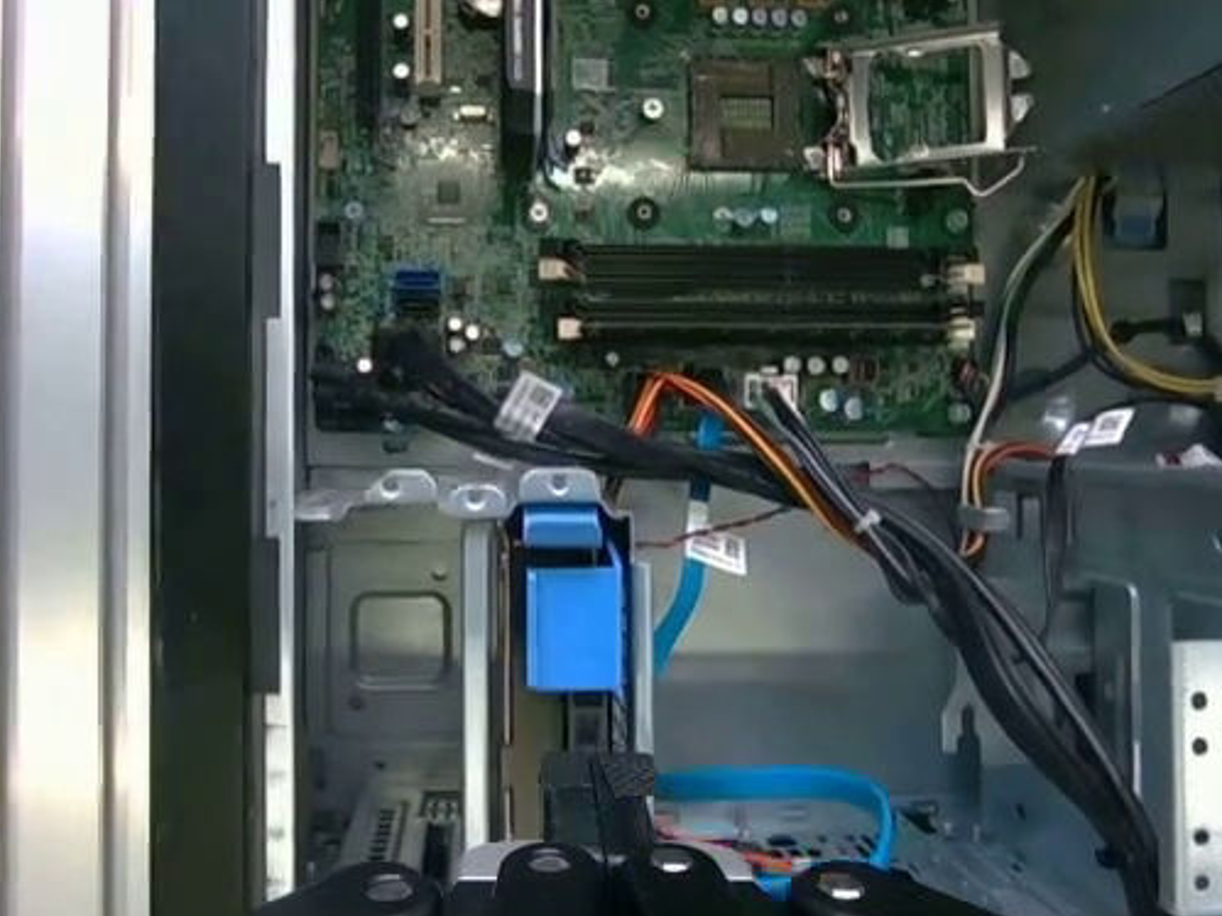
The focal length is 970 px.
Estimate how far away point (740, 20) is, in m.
0.35
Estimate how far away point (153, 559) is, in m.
0.19
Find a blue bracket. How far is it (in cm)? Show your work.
Location: (576, 606)
Opposite edges: (574, 505), (574, 691)
Size in pixels = 691 - 505 = 186 px
Real size ≈ 4.0 cm
Distance from the camera = focal length × real size / size in pixels = 970 × 4.0 / 186 = 20.9 cm
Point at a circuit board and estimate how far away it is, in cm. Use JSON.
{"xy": [576, 13], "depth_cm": 35.8}
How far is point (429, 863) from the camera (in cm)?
29.7
